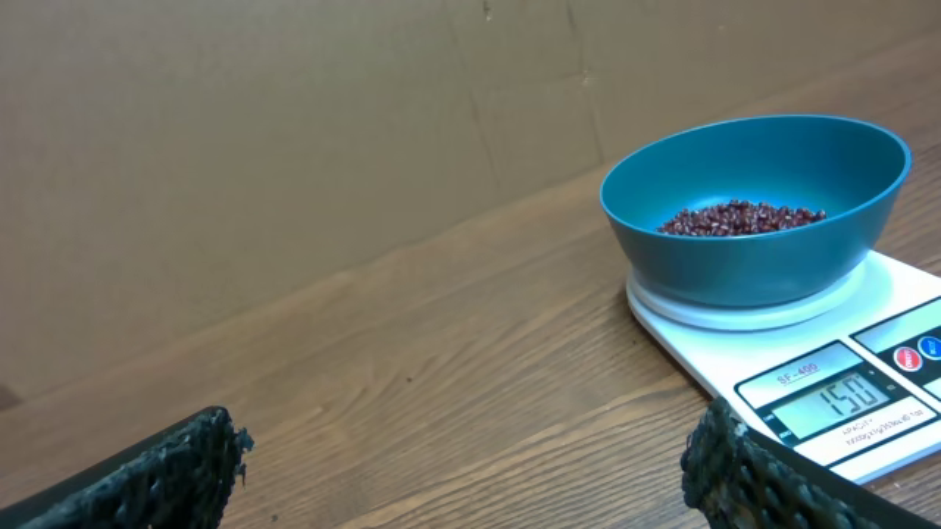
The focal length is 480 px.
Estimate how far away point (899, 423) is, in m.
0.223
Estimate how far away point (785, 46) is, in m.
0.643
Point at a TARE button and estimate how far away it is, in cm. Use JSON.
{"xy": [906, 357], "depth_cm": 24.6}
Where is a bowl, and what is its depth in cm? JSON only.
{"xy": [818, 162], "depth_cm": 32.2}
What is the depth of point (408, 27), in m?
0.525
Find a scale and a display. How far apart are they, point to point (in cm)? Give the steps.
Scale: at (821, 362), depth: about 25.7 cm
Display: at (844, 397), depth: about 24.0 cm
Offset in the image plane: about 1.5 cm
Depth offset = 25.7 - 24.0 = 1.7 cm
Straight-line distance = sqrt(offset in the image plane^2 + depth offset^2) = sqrt(1.5^2 + 1.7^2) = 2.3 cm
